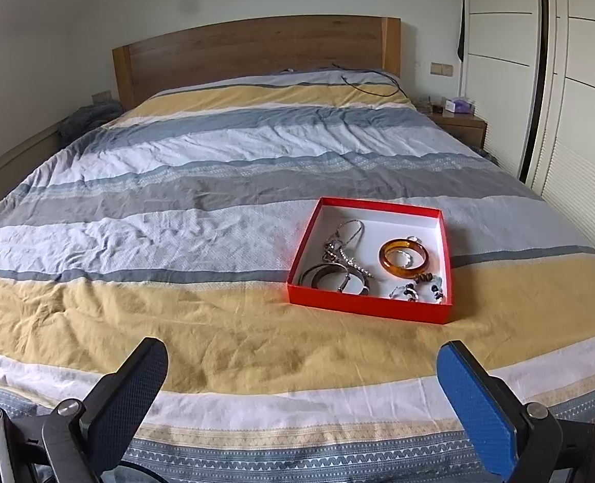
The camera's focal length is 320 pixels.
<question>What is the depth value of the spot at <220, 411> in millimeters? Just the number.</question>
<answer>268</answer>
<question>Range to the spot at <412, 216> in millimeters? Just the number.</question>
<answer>500</answer>
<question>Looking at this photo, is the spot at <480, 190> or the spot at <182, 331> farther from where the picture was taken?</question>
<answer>spot at <480, 190></answer>
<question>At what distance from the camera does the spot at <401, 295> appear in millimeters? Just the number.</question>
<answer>398</answer>
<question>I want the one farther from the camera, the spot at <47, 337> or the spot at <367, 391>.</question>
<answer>spot at <47, 337></answer>
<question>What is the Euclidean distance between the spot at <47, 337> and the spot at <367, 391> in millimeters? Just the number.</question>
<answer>431</answer>
